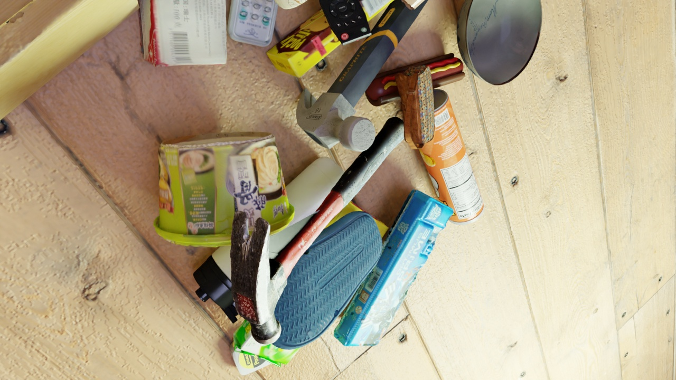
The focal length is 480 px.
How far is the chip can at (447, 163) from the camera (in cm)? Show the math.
Edge pixels: (433, 89), (475, 218)
Physical size across the line of sight: about 20.0 cm
Size in the image = sqrt((475 - 433)^2 + (218 - 89)^2) = 136 px
Depth = focal length * physical size / size in the image = 480 * 20.0 / 136 = 70.6 cm
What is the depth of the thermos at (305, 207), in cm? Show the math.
Edge pixels: (322, 157), (214, 303)
Physical size across the line of sight: about 23.0 cm
Size in the image = sqrt((322 - 214)^2 + (303 - 157)^2) = 182 px
Depth = focal length * physical size / size in the image = 480 * 23.0 / 182 = 60.7 cm
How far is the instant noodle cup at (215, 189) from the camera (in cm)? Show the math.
Edge pixels: (159, 207), (294, 207)
Physical size across the line of sight: about 14.2 cm
Size in the image = 294 - 159 = 135 px
Depth = focal length * physical size / size in the image = 480 * 14.2 / 135 = 50.5 cm
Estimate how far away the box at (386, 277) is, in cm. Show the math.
Edge pixels: (434, 198), (351, 345)
Physical size across the line of sight: about 25.0 cm
Size in the image = sqrt((434 - 351)^2 + (345 - 198)^2) = 169 px
Depth = focal length * physical size / size in the image = 480 * 25.0 / 169 = 71.0 cm
